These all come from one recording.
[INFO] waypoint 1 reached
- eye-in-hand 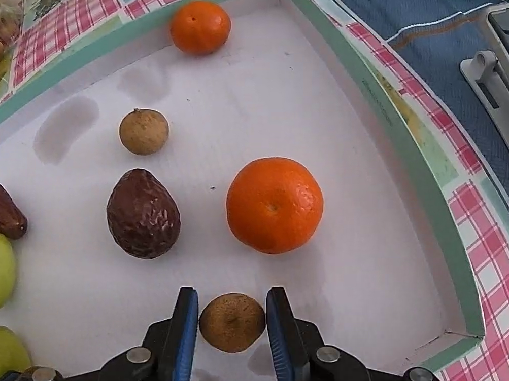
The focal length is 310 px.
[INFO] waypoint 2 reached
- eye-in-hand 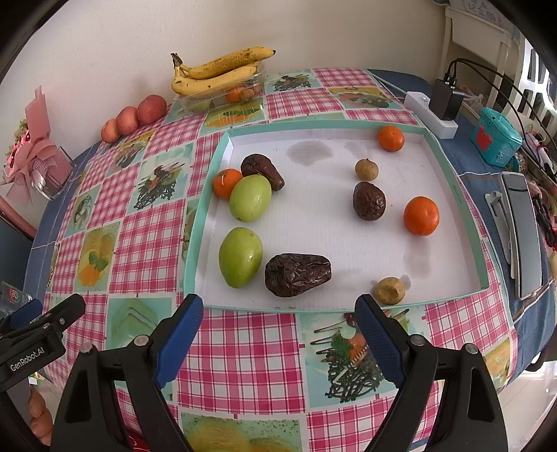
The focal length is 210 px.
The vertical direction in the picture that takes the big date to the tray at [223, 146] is up.
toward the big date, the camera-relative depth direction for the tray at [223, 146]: closer
